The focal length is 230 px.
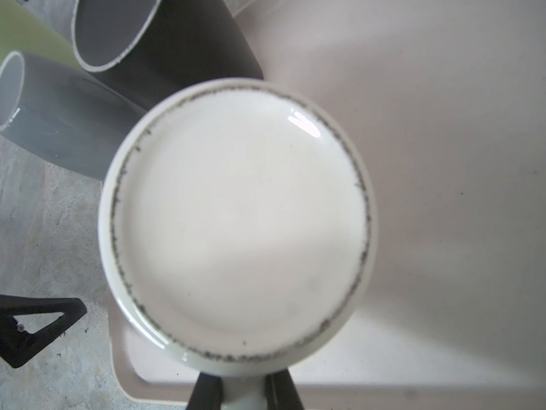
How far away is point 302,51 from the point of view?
0.18 m

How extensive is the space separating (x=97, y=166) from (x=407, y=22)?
0.24 m

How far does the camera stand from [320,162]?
7.1 cm

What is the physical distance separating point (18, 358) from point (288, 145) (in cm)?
26.5

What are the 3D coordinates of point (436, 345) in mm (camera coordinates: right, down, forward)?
(83, 69, 126)

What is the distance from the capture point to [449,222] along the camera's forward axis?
0.435 ft

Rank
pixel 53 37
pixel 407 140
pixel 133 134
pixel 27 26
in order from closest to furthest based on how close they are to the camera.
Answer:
pixel 133 134 < pixel 407 140 < pixel 27 26 < pixel 53 37

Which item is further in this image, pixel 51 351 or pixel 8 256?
pixel 8 256

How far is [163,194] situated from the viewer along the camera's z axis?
0.213 feet

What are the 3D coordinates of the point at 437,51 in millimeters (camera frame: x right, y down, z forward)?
(90, -79, 148)

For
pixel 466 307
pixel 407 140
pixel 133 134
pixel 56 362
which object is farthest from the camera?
pixel 56 362

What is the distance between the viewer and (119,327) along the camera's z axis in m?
0.20

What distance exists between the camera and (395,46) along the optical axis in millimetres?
156

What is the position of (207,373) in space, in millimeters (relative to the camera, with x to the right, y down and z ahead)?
(-17, 42, 57)

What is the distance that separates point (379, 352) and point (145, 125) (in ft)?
0.51

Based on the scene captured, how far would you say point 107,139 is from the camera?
0.561ft

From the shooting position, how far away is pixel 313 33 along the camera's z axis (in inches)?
6.97

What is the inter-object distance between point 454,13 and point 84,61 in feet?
0.66

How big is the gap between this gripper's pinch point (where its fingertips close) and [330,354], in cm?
7.6

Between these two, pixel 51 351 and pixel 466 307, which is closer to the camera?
pixel 466 307

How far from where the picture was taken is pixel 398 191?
0.14 meters

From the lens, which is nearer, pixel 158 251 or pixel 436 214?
pixel 158 251

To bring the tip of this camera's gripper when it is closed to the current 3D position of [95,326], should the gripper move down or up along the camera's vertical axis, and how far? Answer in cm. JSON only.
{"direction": "down", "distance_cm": 6.9}

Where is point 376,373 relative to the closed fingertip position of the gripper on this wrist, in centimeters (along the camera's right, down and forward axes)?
(7.1, 3.2, 4.2)

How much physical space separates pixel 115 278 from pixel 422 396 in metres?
0.16

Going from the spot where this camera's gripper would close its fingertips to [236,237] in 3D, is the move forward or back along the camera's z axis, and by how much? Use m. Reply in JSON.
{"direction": "back", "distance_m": 0.021}

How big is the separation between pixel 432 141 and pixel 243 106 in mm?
119
